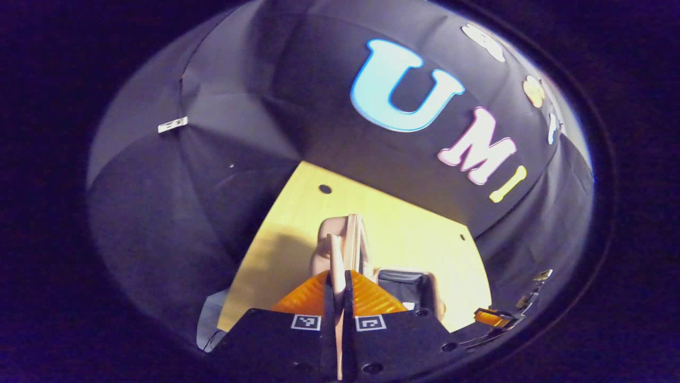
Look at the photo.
From the viewpoint of this photo, the point at (265, 178) is sixty-nine centimetres away.
Seen from the camera, the point at (232, 199) lies at a depth of fifty-seven centimetres.
The distance between the camera and the point at (370, 167) comes out to sixty-five centimetres.
The camera is separated from the point at (293, 277) by thirty-six centimetres.
Ranking the point at (353, 160) and the point at (225, 102) by depth, the farther comes out as the point at (353, 160).
The distance between the lens and the point at (305, 254) is forty-three centimetres.
